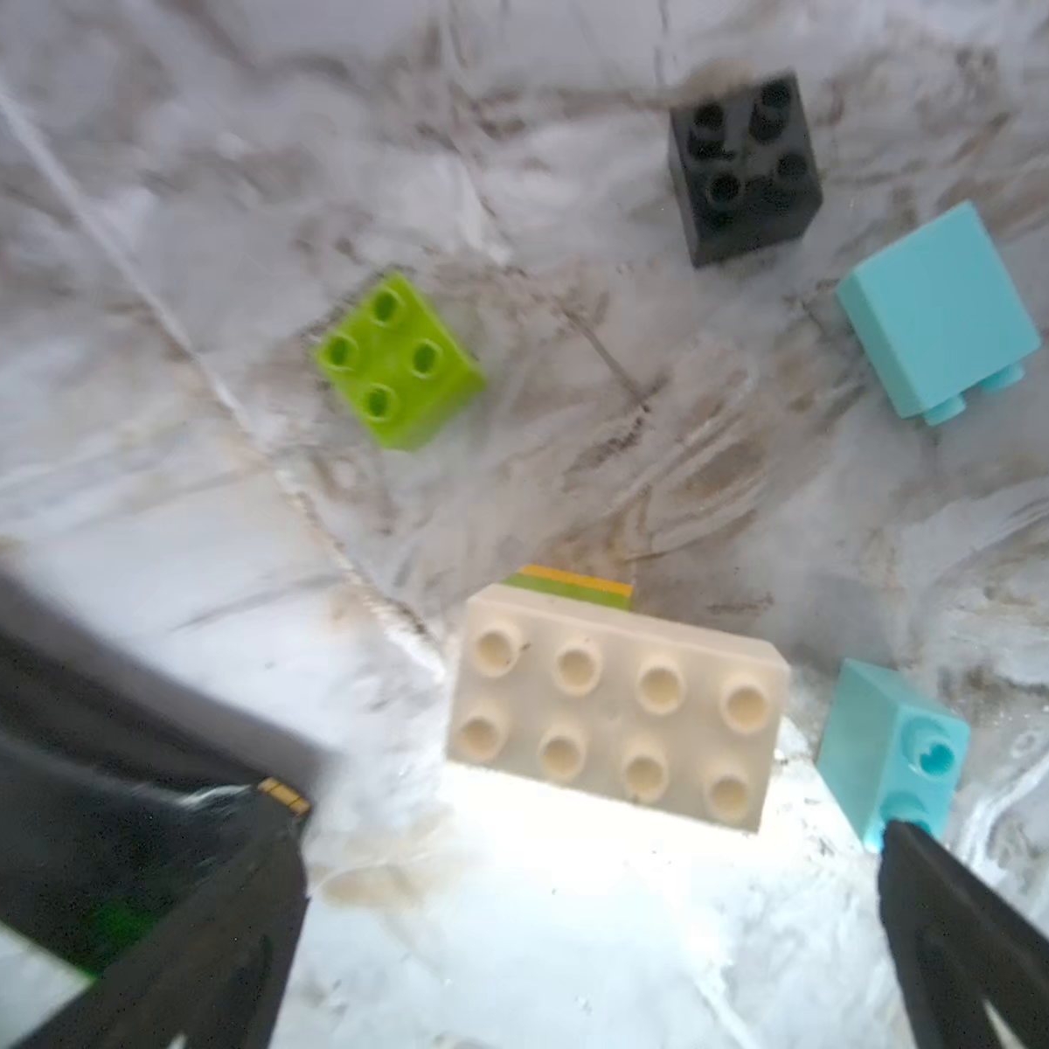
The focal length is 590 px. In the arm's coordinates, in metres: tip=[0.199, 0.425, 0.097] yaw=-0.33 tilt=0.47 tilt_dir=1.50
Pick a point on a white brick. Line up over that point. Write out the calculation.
White brick: at (612, 716)
Where the gripper would land: (611, 802)
Error right in the picture ~ 0.000 m
Error up in the picture ~ 0.016 m
Picture right, in the arm's axes = (cos(yaw), sin(yaw)) = (cos(-0.33), sin(-0.33)) = (0.946, -0.324)
Picture up, in the arm's axes = (-sin(yaw), cos(yaw)) = (0.324, 0.946)
Move = error right * picture right + error up * picture up = 0.000 * (0.946, -0.324) + 0.016 * (0.324, 0.946) = (0.005, 0.015) m
Goal = tip + move = (0.199, 0.425) + (0.005, 0.015) = (0.204, 0.440) m
Distance to move = sqrt(0.005**2 + 0.015**2) = 0.016 m
Lined up before the move (within 0.02 m)? 0.016 < 0.02, so yes
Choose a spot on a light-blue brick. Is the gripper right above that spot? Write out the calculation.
Light-blue brick: at (889, 750)
Where the gripper would land: (611, 802)
Error right in the picture ~ 0.059 m
Error up in the picture ~ 0.004 m
Picture right, in the arm's axes = (cos(yaw), sin(yaw)) = (cos(-0.33), sin(-0.33)) = (0.946, -0.324)
Picture up, in the arm's axes = (-sin(yaw), cos(yaw)) = (0.324, 0.946)
Move = error right * picture right + error up * picture up = 0.059 * (0.946, -0.324) + 0.004 * (0.324, 0.946) = (0.057, -0.015) m
Goal = tip + move = (0.199, 0.425) + (0.057, -0.015) = (0.256, 0.410) m
Distance to move = sqrt(0.057**2 + (-0.015)**2) = 0.059 m
Lined up (within 0.02 m)? 0.059 >= 0.02, so no
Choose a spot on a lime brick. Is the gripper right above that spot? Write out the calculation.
Lime brick: at (400, 359)
Where the gripper would land: (611, 802)
Error right in the picture ~ -0.059 m
Error up in the picture ~ 0.090 m
Picture right, in the arm's axes = (cos(yaw), sin(yaw)) = (cos(-0.33), sin(-0.33)) = (0.946, -0.324)
Picture up, in the arm's axes = (-sin(yaw), cos(yaw)) = (0.324, 0.946)
Move = error right * picture right + error up * picture up = -0.059 * (0.946, -0.324) + 0.090 * (0.324, 0.946) = (-0.027, 0.104) m
Goal = tip + move = (0.199, 0.425) + (-0.027, 0.104) = (0.172, 0.529) m
Distance to move = sqrt((-0.027)**2 + 0.104**2) = 0.107 m
Lined up (within 0.02 m)? 0.107 >= 0.02, so no
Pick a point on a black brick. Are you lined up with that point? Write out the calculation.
Black brick: at (744, 168)
Where the gripper would land: (611, 802)
Error right in the picture ~ 0.028 m
Error up in the picture ~ 0.131 m
Picture right, in the arm's axes = (cos(yaw), sin(yaw)) = (cos(-0.33), sin(-0.33)) = (0.946, -0.324)
Picture up, in the arm's axes = (-sin(yaw), cos(yaw)) = (0.324, 0.946)
Move = error right * picture right + error up * picture up = 0.028 * (0.946, -0.324) + 0.131 * (0.324, 0.946) = (0.069, 0.115) m
Goal = tip + move = (0.199, 0.425) + (0.069, 0.115) = (0.268, 0.540) m
Distance to move = sqrt(0.069**2 + 0.115**2) = 0.134 m
Lined up (within 0.02 m)? 0.134 >= 0.02, so no
